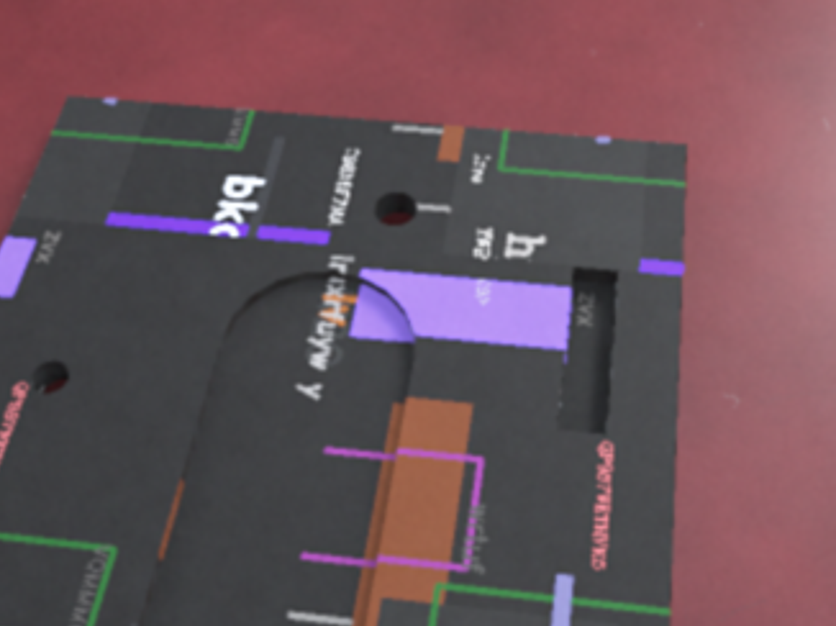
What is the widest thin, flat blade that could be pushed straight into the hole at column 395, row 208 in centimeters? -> 1.3 cm
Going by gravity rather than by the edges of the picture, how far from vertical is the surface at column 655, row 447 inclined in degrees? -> 90 degrees
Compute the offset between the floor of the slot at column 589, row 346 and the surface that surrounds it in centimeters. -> 0.7 cm
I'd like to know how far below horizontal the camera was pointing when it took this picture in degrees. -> 55 degrees
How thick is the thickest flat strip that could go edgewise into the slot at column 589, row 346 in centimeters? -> 1.3 cm
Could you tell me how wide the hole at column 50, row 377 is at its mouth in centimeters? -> 1.0 cm
